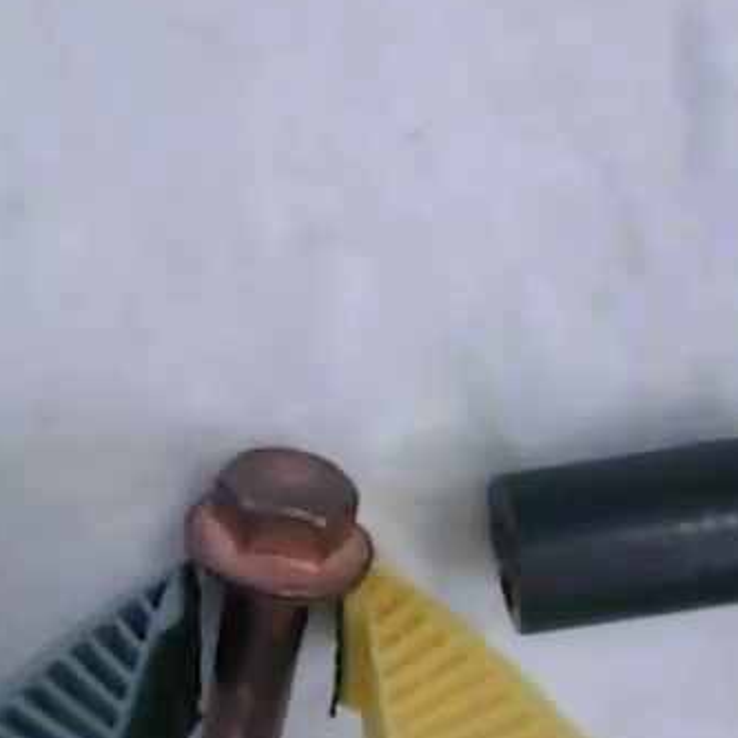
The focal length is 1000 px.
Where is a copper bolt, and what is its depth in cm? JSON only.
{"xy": [247, 679], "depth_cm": 11.6}
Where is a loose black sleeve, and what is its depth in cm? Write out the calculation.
Position in the image: (670, 530)
Edges: (659, 450), (683, 610)
Apparent span = sqrt((683 - 659)^2 + (610 - 450)^2) = 162 px
Real span ≈ 1.7 cm
Distance = focal length * real span / apparent span = 1000 * 1.7 / 162 = 10.5 cm
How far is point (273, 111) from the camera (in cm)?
10.4
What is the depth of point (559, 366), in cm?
11.3
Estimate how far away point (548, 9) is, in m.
0.101
